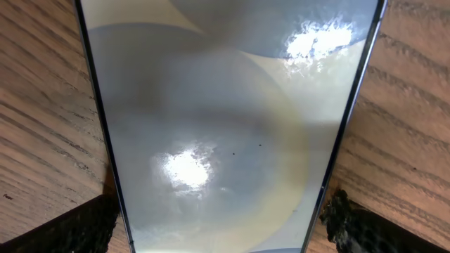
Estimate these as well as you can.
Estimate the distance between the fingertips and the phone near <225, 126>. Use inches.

~1.6in

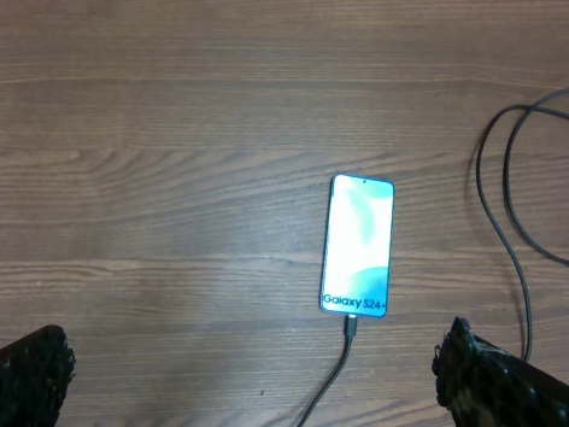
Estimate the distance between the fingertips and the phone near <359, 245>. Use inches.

~14.5in

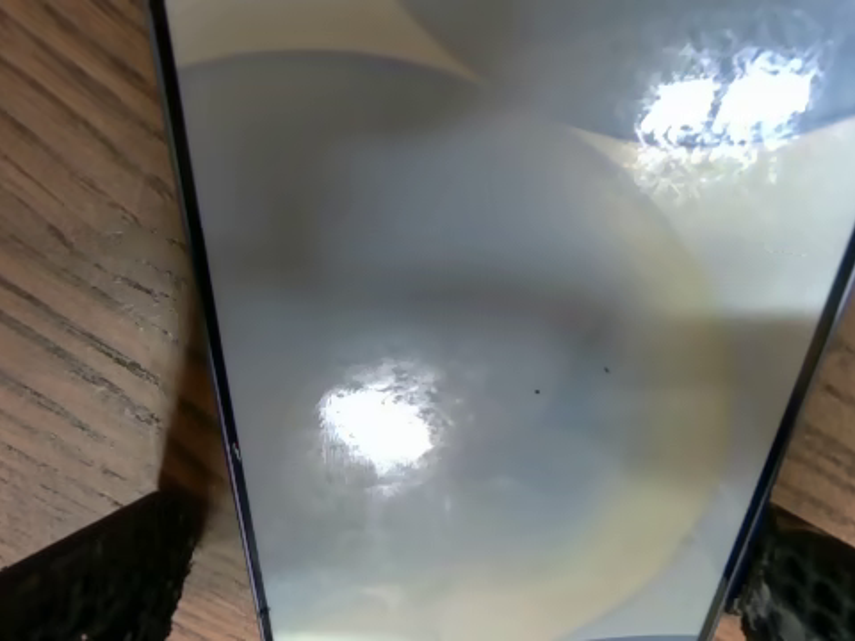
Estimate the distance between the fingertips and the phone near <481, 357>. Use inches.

~1.4in

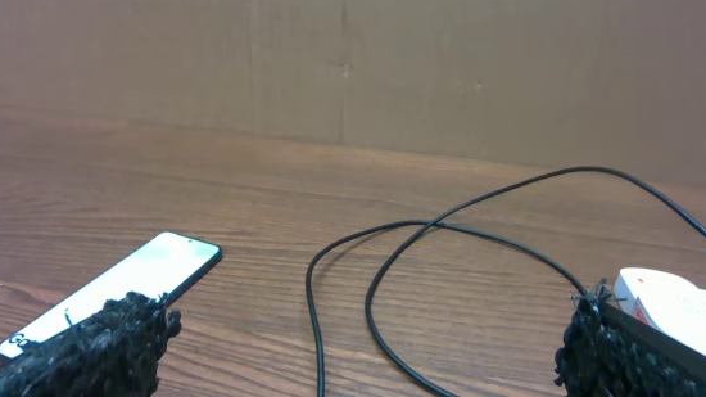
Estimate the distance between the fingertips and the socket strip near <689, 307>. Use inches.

~11.6in

